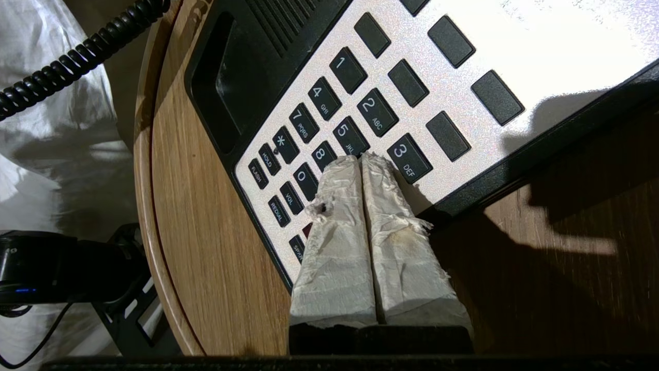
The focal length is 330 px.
Say the depth of point (52, 104). [millimeters] -> around 403mm
Which is farther from the spot the photo was taken from, point (630, 328) or point (438, 279)? -> point (630, 328)
What's the distance from my viewpoint to point (244, 291)? [millimeters] -> around 238mm
Point (157, 340) is how far from the camera? [millimeters] -> around 467mm
From where this photo was taken, how far away is point (587, 120)? [millimeters] -> around 82mm
